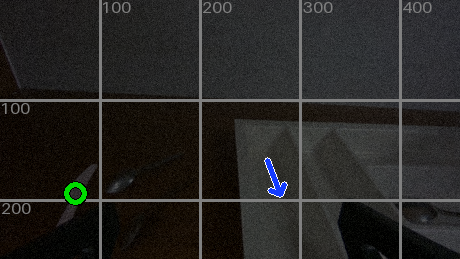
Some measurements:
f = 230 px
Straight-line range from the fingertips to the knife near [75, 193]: 0.308 metres.
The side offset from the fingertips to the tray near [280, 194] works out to 0.074 metres to the right.
